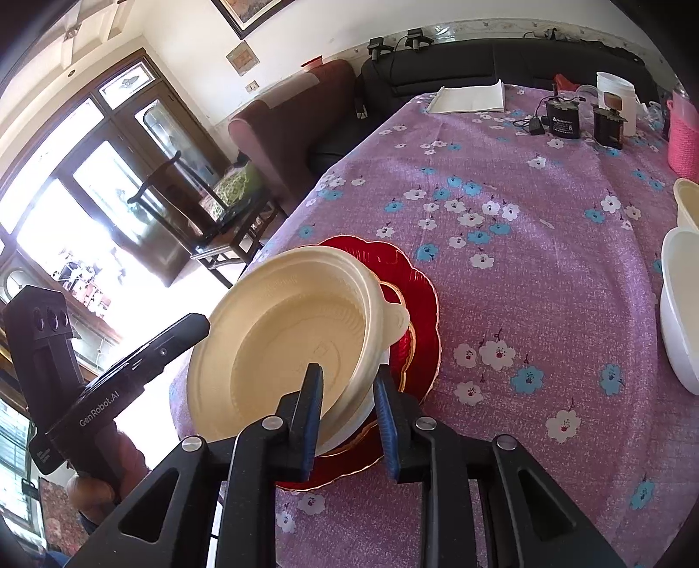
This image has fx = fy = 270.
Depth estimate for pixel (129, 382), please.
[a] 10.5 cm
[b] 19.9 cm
[a] 10.5 cm
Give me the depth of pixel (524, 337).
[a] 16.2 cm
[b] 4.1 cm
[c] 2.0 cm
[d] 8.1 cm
[a] 16.2 cm
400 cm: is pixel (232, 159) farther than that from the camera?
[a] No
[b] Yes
[a] No
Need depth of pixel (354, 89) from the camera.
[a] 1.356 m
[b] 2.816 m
[a] 1.356 m
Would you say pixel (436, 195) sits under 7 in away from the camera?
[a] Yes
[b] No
[b] No
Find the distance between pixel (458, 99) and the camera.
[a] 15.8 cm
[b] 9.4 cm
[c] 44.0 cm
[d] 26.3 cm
[c] 44.0 cm
